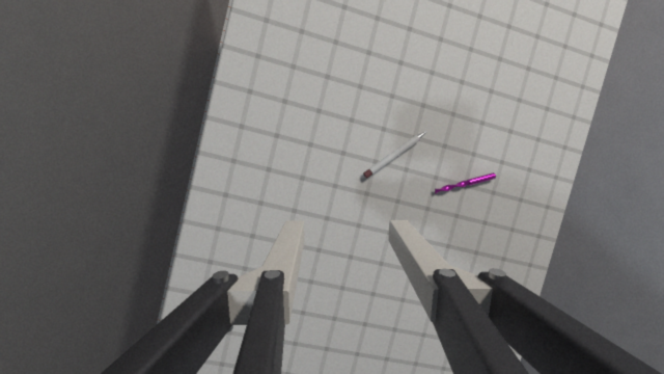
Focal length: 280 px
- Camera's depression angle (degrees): 82 degrees
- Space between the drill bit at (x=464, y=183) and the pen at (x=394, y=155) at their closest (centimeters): 6 cm
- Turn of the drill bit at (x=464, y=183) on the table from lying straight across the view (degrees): 14 degrees
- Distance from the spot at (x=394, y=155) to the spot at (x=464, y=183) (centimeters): 10 cm
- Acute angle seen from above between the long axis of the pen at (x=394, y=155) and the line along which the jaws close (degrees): 35 degrees
